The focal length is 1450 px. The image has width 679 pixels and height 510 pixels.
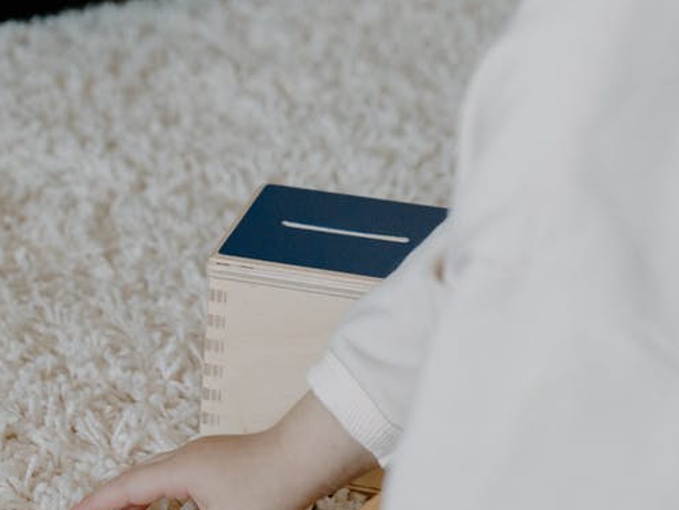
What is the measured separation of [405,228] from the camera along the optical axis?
89 centimetres

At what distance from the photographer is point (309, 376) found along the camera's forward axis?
66 centimetres

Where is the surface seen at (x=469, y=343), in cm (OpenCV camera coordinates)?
(4, 3, 46)

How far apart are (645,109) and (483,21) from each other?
3.92 ft

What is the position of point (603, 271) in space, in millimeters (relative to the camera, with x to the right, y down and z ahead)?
(77, 5, 434)

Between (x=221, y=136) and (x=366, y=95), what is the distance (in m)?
0.17

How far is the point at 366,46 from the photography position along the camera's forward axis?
1.53 meters

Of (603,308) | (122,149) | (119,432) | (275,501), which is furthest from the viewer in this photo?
(122,149)

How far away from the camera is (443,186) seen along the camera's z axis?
4.03 ft

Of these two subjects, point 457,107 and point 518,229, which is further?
point 457,107

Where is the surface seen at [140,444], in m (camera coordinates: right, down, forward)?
(-0.12, 0.11, 0.87)

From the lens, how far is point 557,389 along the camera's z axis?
1.46ft

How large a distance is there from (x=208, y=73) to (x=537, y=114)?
1.00m

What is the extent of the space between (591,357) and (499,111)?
3.4 inches

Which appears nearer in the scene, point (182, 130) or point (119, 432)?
point (119, 432)

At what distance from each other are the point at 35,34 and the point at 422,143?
44 centimetres

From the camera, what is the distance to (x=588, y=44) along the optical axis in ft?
1.47

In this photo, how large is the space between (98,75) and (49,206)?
0.94 ft

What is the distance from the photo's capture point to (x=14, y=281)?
1.03 meters

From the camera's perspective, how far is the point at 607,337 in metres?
0.44

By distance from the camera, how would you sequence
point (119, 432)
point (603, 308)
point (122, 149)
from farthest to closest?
point (122, 149) > point (119, 432) > point (603, 308)

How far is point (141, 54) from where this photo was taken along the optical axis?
1.45 metres
